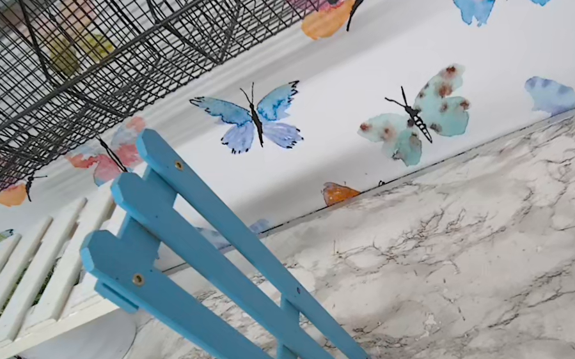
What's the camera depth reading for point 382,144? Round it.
59 centimetres
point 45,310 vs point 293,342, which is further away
point 293,342
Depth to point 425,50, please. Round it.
50 centimetres
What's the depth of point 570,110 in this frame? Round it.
50 centimetres
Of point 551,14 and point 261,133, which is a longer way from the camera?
point 261,133
